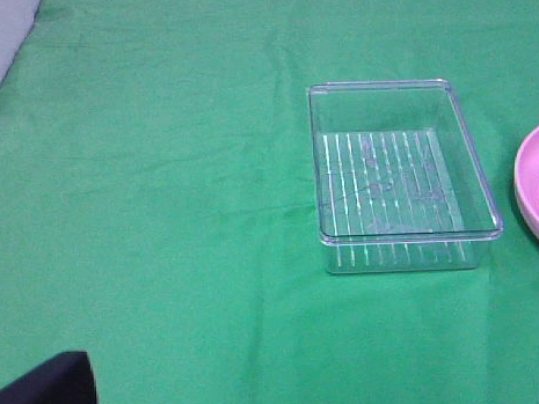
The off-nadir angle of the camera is 44 degrees.
